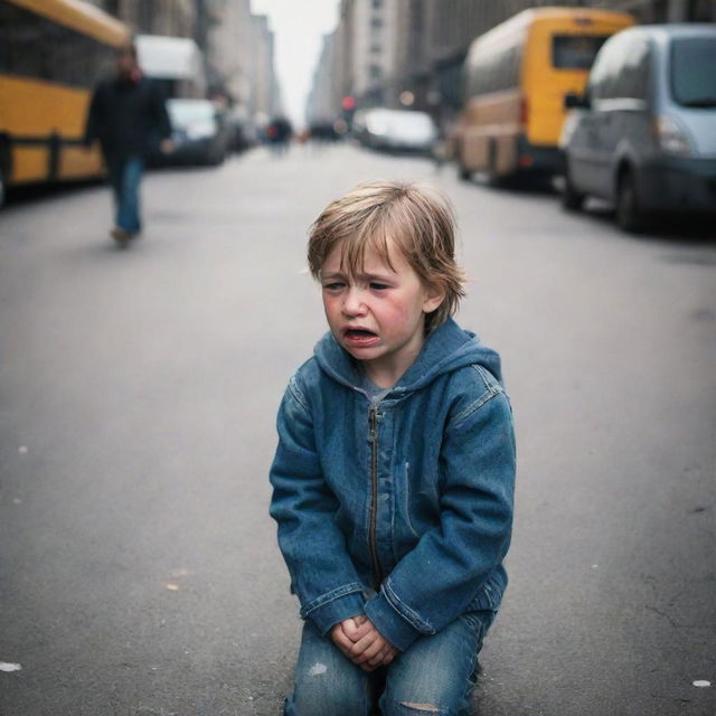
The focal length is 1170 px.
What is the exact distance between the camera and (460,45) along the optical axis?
6281cm

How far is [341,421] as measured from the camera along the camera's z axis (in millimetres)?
2416

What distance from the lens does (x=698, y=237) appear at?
477 inches

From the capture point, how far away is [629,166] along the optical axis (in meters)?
11.9

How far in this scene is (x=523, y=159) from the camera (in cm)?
1778

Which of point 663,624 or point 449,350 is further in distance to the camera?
point 663,624

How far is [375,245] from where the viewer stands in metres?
2.30

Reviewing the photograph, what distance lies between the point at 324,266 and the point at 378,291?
122mm

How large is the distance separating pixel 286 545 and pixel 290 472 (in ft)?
0.50

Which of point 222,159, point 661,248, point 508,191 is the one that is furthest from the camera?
point 222,159

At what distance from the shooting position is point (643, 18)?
2591 centimetres

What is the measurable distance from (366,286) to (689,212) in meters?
10.0

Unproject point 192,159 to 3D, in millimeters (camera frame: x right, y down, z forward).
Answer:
(-3969, -4776, 28141)

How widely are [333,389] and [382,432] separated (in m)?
0.14

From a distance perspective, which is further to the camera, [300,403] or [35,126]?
[35,126]

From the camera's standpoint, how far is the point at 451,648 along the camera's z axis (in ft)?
7.82

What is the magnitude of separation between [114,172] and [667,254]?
5.36 meters

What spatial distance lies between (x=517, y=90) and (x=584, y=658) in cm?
1649

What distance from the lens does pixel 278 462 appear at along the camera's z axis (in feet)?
8.19

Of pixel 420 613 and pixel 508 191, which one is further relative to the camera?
pixel 508 191

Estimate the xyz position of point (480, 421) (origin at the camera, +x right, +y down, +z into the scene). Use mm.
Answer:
(244, 126, 2326)

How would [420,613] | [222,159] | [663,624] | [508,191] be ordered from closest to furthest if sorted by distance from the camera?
[420,613] → [663,624] → [508,191] → [222,159]

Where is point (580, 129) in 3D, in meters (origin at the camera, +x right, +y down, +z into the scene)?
(2.62, -2.70, 13.82)
